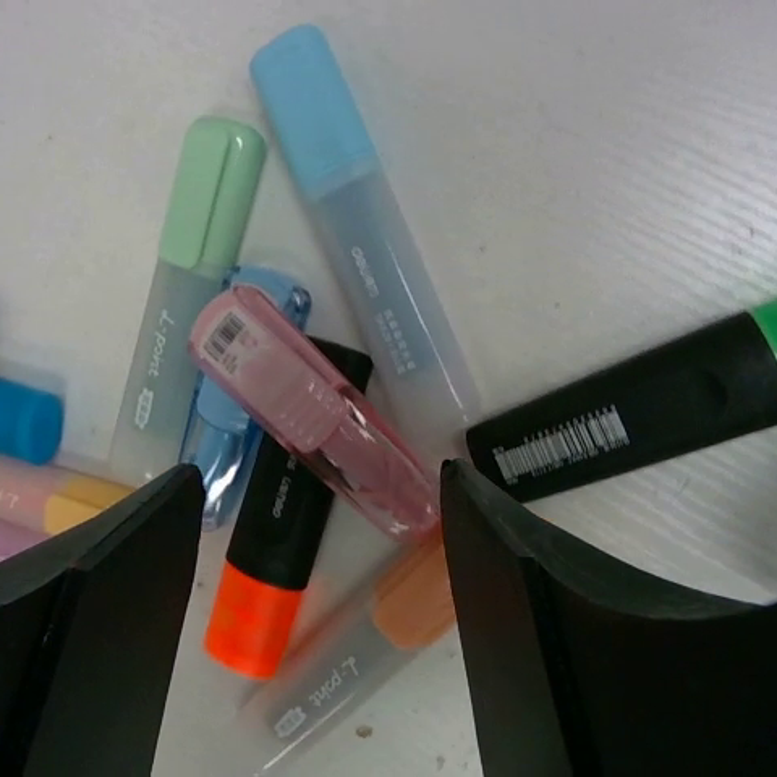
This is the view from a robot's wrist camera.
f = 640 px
I need the length of the translucent blue pen at 298,80. Report lengths in centimetres. Reply in plain English.
Answer: 12.2 centimeters or so.
Width of the translucent blue pen at 298,80 please. Report lengths in centimetres. Reply in plain English.
Answer: About 2.3 centimeters, judging by the image.
I'd like the distance from the camera to the pale green marker at 222,149. Report lengths in centimetres. Reply in plain English.
Answer: Its depth is about 18.2 centimeters.
So how far away from us is the translucent blue pen at 298,80 in this picture? Report lengths in centimetres. Reply in plain English.
Answer: Maybe 16.9 centimeters.
